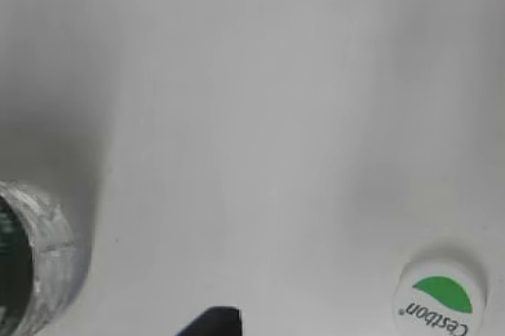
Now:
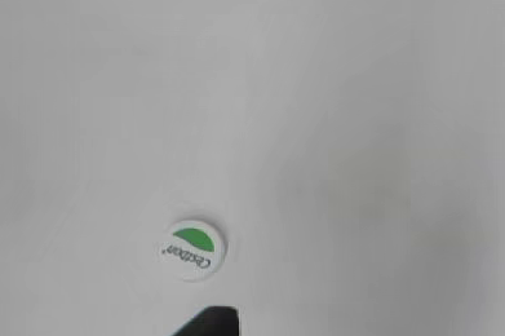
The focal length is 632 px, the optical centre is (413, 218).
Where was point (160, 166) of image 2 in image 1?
[387, 180]
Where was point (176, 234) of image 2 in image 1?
[417, 286]
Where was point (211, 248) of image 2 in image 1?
[467, 308]
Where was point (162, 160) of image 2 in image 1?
[389, 172]
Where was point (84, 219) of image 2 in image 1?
[294, 261]
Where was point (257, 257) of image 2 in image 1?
out of view
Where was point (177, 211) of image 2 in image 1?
[414, 246]
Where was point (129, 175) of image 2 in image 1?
[347, 195]
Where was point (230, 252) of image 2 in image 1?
[490, 303]
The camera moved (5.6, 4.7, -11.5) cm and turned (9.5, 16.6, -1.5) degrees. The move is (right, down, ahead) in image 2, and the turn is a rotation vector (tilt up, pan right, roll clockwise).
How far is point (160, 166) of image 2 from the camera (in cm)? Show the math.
Match in image 1: (387, 180)
Lens distortion: small
With the camera's turn undone = (387, 180) rotated by (-9.5, -16.6, 1.5) degrees = (195, 283)
Parallax in y = 283 - 166 = 117 px
Pixels from centre = 283 - 218 = 65 px
Depth = (focal length × move down - pixels from centre × move ahead) / parallax = (632 × 4.7 - 65 × (-11.5)) / 117 = (2970.4 - (-747.5)) / 117 = 3717.9 / 117 = 31.8 cm
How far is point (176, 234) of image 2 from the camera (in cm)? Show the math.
Match in image 1: (417, 286)
Lens distortion: small
With the camera's turn undone = (417, 286) rotated by (-9.5, -16.6, 1.5) degrees = (222, 399)
Parallax in y = 399 - 234 = 165 px
Pixels from centre = 399 - 218 = 181 px
Depth = (focal length × move down - pixels from centre × move ahead) / parallax = (632 × 4.7 - 181 × (-11.5)) / 165 = (2970.4 - (-2081.5)) / 165 = 5051.9 / 165 = 30.6 cm
